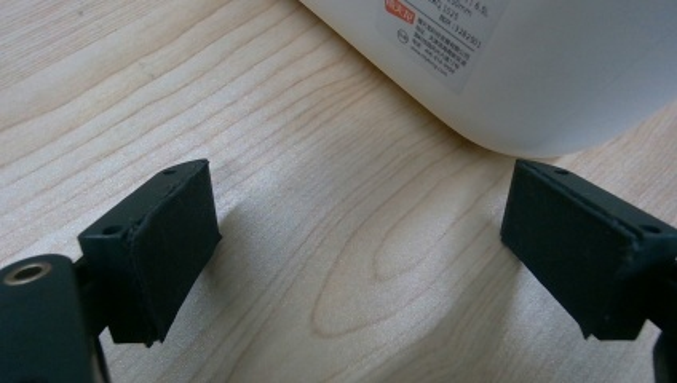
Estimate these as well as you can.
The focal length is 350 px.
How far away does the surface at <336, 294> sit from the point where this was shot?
Roughly 10.5 centimetres.
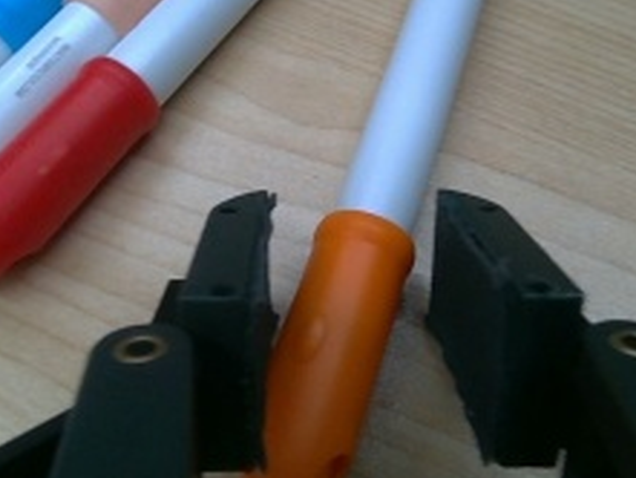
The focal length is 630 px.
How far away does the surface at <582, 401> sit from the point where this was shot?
Roughly 6.8 centimetres.
